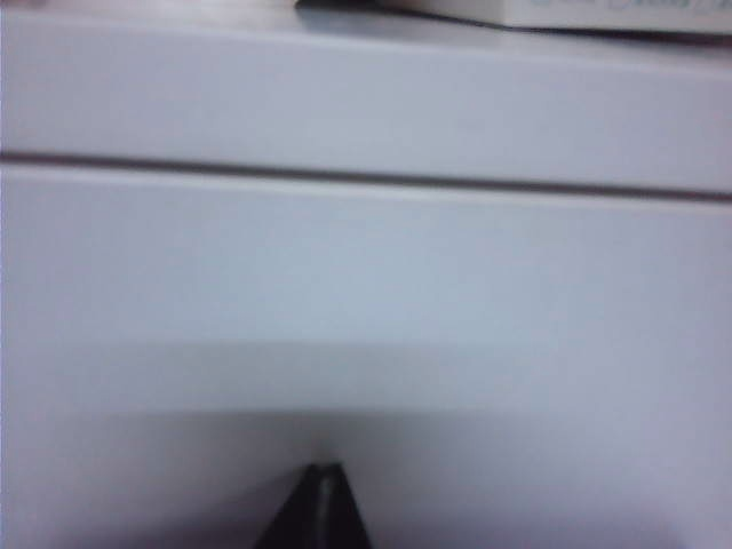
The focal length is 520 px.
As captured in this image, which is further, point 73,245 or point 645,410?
point 645,410

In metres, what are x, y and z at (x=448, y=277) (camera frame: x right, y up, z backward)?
(0.011, 0.000, -0.080)

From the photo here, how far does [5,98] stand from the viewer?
0.213ft

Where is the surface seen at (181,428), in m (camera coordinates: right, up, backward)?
(-0.032, -0.025, -0.087)

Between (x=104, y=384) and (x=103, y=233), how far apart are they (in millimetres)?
26

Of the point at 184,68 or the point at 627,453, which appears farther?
the point at 627,453

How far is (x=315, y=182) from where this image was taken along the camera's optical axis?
7.4 centimetres

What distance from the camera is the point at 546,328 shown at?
0.09 metres

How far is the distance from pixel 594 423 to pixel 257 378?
6.1 centimetres

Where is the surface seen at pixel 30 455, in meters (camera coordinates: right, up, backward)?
(-0.058, -0.030, -0.087)

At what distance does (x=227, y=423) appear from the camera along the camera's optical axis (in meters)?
0.09

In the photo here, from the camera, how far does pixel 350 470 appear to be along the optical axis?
9.5 cm

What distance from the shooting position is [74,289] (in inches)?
2.98

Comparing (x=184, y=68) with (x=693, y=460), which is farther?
(x=693, y=460)

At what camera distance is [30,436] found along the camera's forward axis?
0.09 meters

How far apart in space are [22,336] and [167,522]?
1.69 inches

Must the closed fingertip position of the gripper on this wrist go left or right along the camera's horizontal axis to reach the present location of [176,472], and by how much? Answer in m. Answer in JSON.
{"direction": "left", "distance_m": 0.025}

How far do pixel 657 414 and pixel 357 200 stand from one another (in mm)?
69

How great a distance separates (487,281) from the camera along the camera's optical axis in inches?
3.21

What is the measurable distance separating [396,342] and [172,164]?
0.140 ft

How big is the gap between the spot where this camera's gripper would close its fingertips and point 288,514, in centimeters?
1.4

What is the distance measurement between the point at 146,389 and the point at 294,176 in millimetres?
42

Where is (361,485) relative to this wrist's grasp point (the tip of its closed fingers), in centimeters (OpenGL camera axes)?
(0.7, -0.1, -0.2)

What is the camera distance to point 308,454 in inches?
3.63
